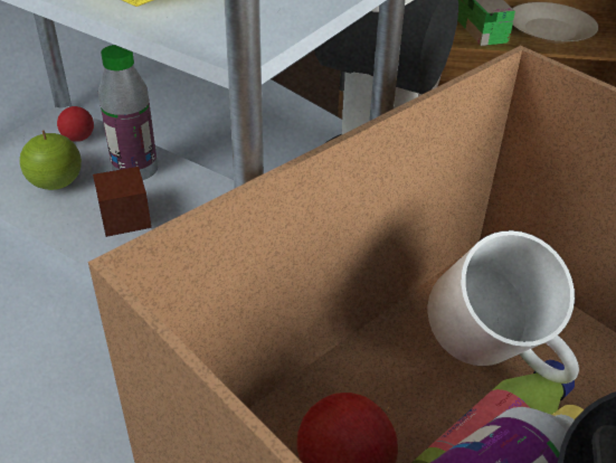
the point at (x=53, y=453)/the block @ (x=122, y=201) farther from lens ... The block @ (x=122, y=201).
measured depth of the point at (x=300, y=417) ... 59.2cm.
point-to-point distance the block @ (x=122, y=201)–the mug @ (x=506, y=302) ... 36.6cm.
nearer to lens (the mug @ (x=506, y=302) / the point at (x=132, y=394)) ... The point at (x=132, y=394).
range offset the point at (x=405, y=424) behind the point at (x=144, y=238) ... 16.5cm.
